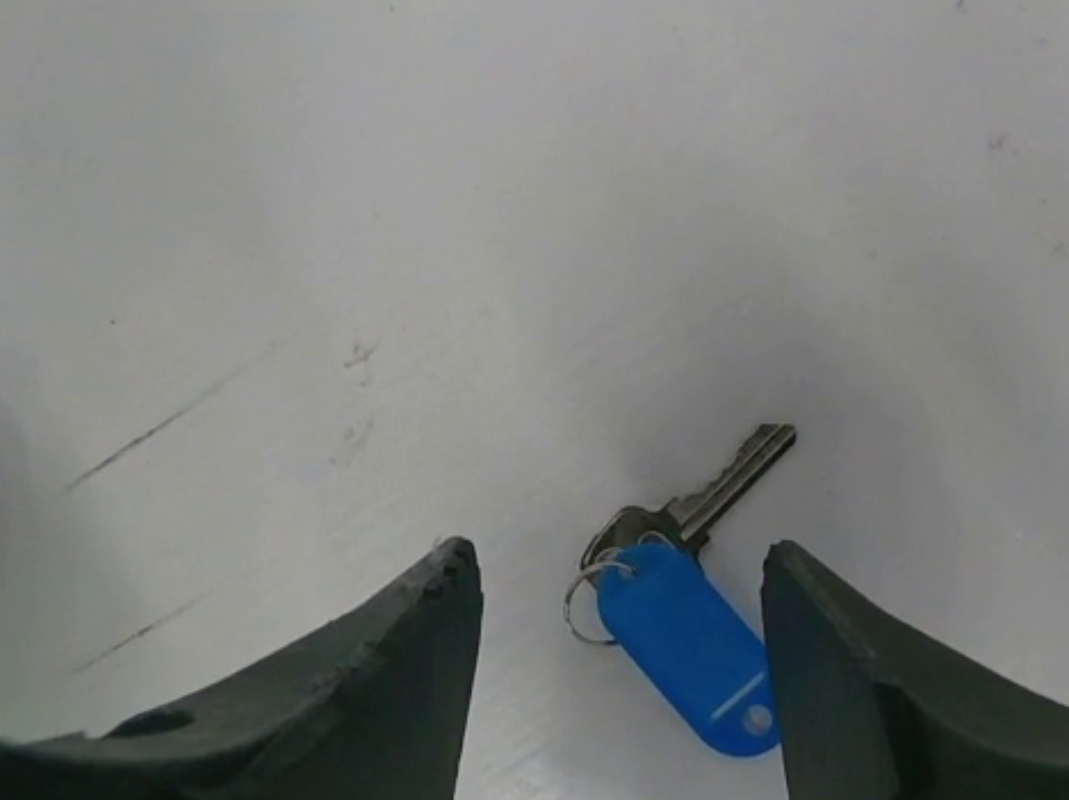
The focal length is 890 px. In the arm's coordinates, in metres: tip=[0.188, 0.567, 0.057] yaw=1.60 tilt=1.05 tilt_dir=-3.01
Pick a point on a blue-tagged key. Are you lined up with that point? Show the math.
Blue-tagged key: at (696, 648)
Where the gripper would land, going straight down: (649, 566)
Gap right in the image: about 0.009 m
Gap up in the image: about -0.016 m
Image right, in the arm's axes = (cos(yaw), sin(yaw)) = (cos(1.60), sin(1.60)) = (-0.029, 1.000)
Image up, in the arm's axes = (-sin(yaw), cos(yaw)) = (-1.000, -0.029)
Move = gap right * image right + gap up * image up = 0.009 * (-0.029, 1.000) + (-0.016) * (-1.000, -0.029) = (0.016, 0.009) m
Target = tip + move = (0.188, 0.567) + (0.016, 0.009) = (0.204, 0.576) m
Length of the move = sqrt(0.016^2 + 0.009^2) = 0.018 m
Lined up (within 0.02 m)? 0.018 < 0.02, so yes
